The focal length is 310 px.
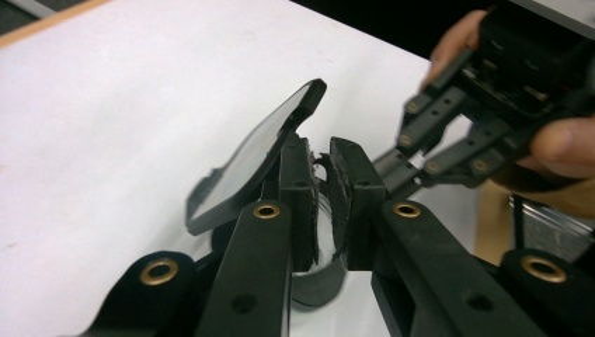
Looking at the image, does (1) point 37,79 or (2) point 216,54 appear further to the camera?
(2) point 216,54

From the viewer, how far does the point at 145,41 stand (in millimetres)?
358

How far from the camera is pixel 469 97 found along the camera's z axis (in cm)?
17.6

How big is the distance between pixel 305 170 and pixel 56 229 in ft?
0.727

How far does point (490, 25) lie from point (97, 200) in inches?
11.26

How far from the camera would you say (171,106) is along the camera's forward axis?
307 millimetres

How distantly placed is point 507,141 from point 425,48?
421 mm

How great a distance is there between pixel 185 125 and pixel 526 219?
1.177 ft

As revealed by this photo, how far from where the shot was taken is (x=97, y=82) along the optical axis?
0.306m

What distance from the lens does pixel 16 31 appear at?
32.6cm

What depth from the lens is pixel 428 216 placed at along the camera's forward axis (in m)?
0.073

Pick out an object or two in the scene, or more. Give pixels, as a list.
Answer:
- black hinged flip lid (253, 159)

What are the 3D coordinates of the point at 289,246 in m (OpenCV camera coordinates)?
(-0.002, 0.017, 0.066)

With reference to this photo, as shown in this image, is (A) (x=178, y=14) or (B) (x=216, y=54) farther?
(A) (x=178, y=14)

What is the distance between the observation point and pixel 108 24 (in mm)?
362

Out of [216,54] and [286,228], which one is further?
[216,54]

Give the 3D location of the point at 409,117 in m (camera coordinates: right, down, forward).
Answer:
(0.066, -0.031, 0.180)

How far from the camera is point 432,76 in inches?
7.32
